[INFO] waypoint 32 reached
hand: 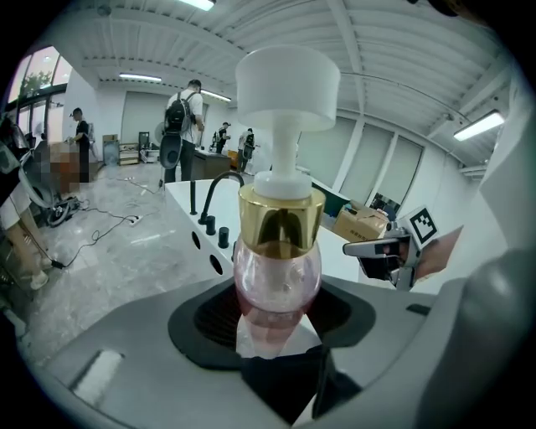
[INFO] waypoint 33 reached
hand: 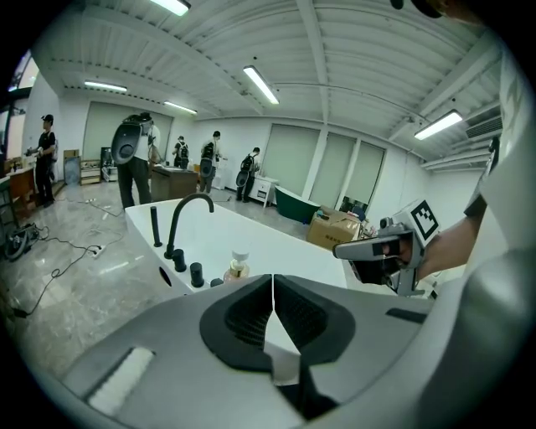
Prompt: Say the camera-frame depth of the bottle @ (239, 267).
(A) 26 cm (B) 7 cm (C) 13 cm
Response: A

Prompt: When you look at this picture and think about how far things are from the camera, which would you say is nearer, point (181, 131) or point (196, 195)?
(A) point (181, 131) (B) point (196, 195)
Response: B

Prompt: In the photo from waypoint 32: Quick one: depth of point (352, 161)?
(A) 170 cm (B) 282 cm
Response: B

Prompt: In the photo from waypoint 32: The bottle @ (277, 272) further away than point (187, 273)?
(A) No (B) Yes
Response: A

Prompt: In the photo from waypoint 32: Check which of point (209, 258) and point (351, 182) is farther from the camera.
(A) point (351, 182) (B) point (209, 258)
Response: A

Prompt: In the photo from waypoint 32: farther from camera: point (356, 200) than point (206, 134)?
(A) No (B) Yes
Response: A

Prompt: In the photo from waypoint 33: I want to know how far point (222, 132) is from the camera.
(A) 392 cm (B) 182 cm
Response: A

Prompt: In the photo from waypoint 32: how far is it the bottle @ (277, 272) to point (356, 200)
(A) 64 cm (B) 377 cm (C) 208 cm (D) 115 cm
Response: B

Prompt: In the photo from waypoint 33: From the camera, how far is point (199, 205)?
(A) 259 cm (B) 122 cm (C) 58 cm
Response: B

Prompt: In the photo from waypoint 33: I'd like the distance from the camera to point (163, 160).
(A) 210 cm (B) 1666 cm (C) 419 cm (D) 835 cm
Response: C

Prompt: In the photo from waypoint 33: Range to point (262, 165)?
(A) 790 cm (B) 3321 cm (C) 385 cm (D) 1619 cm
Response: C

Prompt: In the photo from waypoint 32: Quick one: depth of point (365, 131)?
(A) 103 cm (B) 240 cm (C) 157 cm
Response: B

